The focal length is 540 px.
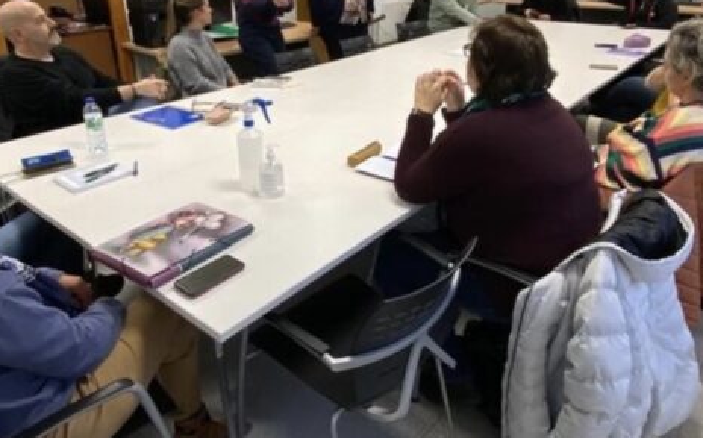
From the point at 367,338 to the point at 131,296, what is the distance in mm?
605

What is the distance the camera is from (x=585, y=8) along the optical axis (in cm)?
642

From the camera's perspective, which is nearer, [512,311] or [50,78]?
[512,311]

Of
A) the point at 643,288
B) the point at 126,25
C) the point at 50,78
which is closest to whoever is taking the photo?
the point at 643,288

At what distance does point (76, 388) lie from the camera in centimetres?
117

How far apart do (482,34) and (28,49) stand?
77.0 inches

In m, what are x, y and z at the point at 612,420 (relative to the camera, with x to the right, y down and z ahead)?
(0.61, 0.47, 1.27)

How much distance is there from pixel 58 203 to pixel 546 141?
130 cm

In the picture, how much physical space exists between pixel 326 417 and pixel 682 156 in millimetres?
1392

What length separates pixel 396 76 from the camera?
284 cm

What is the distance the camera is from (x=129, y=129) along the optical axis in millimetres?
2082

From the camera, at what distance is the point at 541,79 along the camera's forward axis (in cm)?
140

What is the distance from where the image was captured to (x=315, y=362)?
1.39m

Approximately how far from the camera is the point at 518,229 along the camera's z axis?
1437 mm

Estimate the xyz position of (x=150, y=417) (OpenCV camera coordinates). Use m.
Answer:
(-0.41, 0.40, 1.21)

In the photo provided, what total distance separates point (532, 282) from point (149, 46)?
13.1 feet

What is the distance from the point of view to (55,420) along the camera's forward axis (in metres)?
1.06

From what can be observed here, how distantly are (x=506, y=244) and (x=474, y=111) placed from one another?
0.37m

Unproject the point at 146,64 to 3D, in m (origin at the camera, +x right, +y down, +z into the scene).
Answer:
(-1.72, -1.32, 4.68)

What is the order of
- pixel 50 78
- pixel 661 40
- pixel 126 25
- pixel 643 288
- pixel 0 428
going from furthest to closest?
pixel 126 25 > pixel 661 40 > pixel 50 78 > pixel 643 288 > pixel 0 428

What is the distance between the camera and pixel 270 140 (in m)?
1.98

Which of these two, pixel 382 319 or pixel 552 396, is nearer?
pixel 382 319

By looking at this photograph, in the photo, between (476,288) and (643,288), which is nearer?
(643,288)
